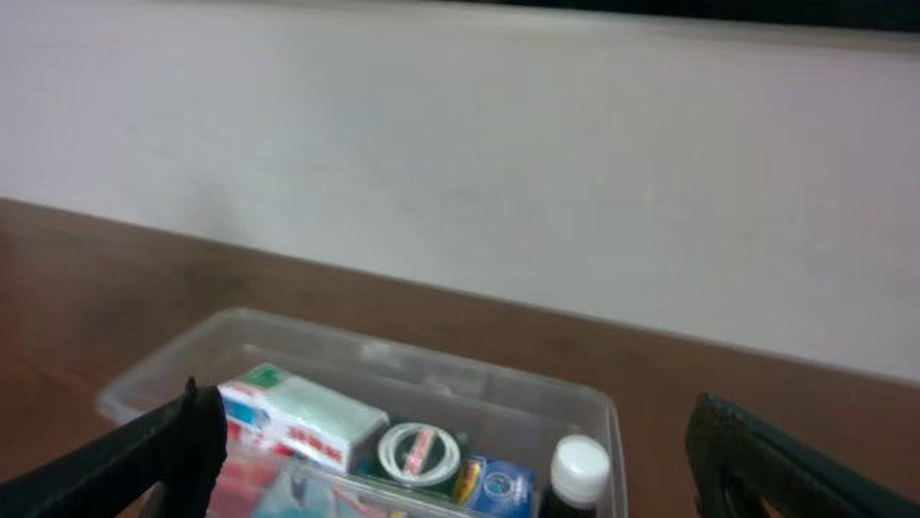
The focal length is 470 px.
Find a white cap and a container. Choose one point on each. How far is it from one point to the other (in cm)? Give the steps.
White cap: at (580, 472), depth: about 24.8 cm
Container: at (519, 409), depth: about 35.5 cm
Offset across the image: about 1.8 cm
Depth offset = 35.5 - 24.8 = 10.7 cm
Straight-line distance = sqrt(offset across the image^2 + depth offset^2) = sqrt(1.8^2 + 10.7^2) = 10.9 cm
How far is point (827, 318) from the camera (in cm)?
56.8
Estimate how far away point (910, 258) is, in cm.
52.6
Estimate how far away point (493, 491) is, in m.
0.328
